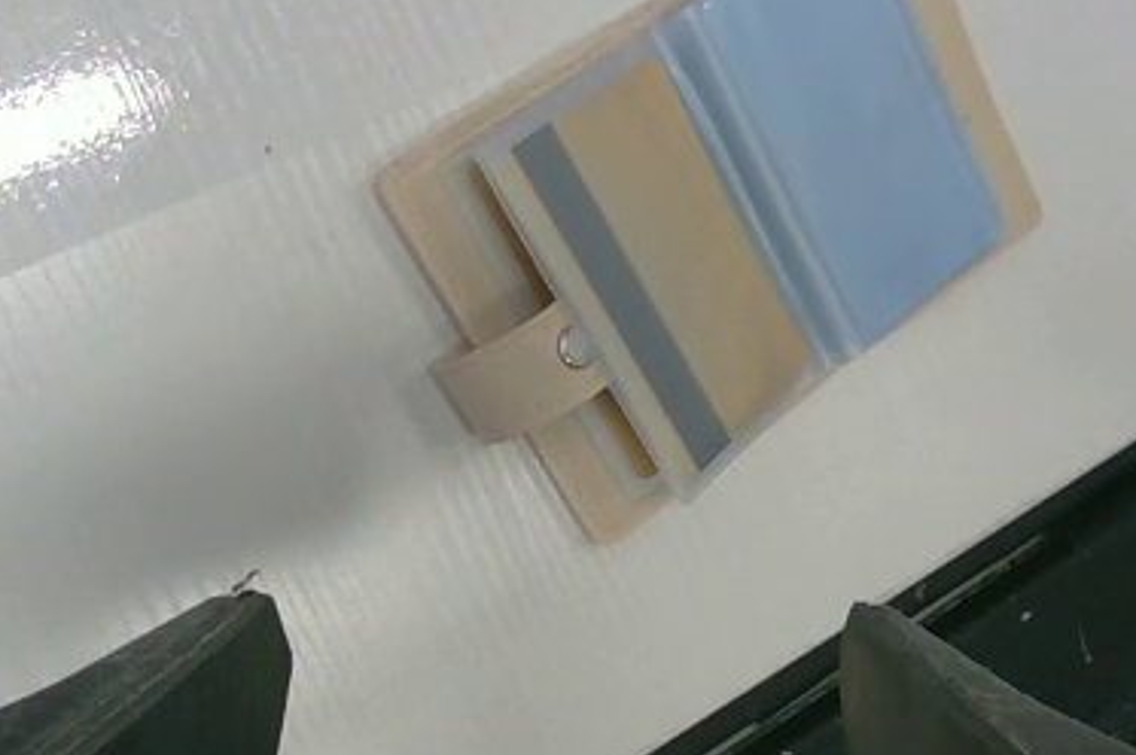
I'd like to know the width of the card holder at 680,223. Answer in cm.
10.0 cm
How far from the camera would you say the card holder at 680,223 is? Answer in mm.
280 mm
